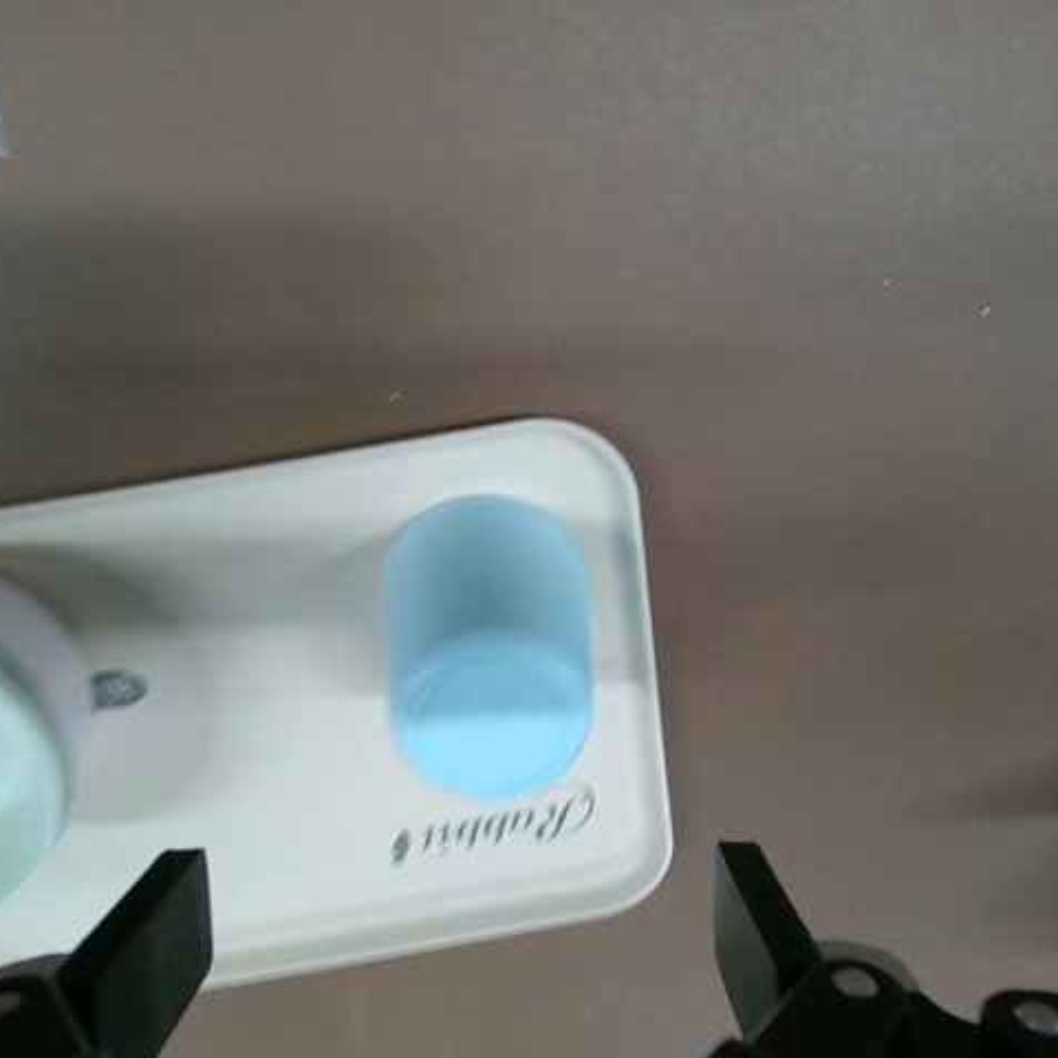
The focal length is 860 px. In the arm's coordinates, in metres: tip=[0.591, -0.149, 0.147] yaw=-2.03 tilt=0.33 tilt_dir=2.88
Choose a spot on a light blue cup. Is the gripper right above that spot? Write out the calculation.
Light blue cup: pixel (486, 594)
Where the gripper would land: (463, 685)
Gap right in the image ~ 0.007 m
Gap up in the image ~ 0.013 m
Image right, in the arm's axes = (cos(yaw), sin(yaw)) = (cos(-2.03), sin(-2.03)) = (-0.443, -0.896)
Image up, in the arm's axes = (-sin(yaw), cos(yaw)) = (0.896, -0.443)
Move = gap right * image right + gap up * image up = 0.007 * (-0.443, -0.896) + 0.013 * (0.896, -0.443) = (0.009, -0.012) m
Goal = tip + move = (0.591, -0.149) + (0.009, -0.012) = (0.600, -0.161) m
Length of the move = sqrt(0.009**2 + (-0.012)**2) = 0.015 m
Lined up (within 0.02 m)? 0.015 < 0.02, so yes
